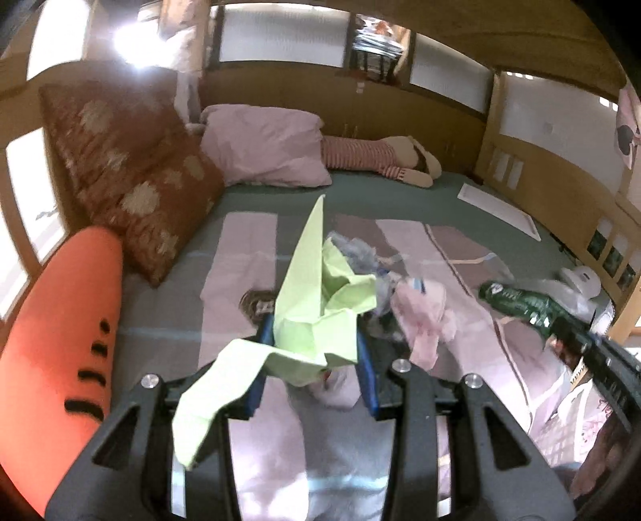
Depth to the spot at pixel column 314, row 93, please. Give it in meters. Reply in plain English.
It's roughly 1.119 m from the lens.

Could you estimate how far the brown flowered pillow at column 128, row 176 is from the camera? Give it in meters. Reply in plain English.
Estimated at 0.345 m.

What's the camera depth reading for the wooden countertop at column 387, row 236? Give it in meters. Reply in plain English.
I can't find the wooden countertop in this picture.

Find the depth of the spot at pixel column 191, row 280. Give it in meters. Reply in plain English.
Its depth is about 0.408 m.

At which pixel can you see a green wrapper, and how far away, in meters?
column 517, row 299, 0.158 m

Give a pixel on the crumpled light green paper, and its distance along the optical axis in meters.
column 317, row 297, 0.116 m

